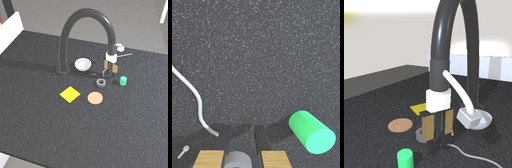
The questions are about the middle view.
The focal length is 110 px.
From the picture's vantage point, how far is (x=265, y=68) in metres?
0.143

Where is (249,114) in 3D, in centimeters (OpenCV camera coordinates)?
(-1.1, 4.5, 15.6)

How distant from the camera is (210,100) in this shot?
0.461 ft

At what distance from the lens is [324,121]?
18.1cm

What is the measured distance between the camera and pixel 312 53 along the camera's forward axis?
0.149 metres

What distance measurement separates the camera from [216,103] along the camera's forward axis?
14.3 cm

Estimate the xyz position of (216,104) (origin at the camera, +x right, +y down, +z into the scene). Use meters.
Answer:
(-0.056, 0.029, 0.143)

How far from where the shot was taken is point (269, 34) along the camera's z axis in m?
0.134

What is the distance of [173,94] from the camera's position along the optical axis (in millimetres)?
130

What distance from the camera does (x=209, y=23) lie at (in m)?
0.120

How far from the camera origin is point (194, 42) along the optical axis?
0.397ft

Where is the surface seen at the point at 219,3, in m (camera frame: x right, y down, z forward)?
(-0.039, -0.085, 0.117)
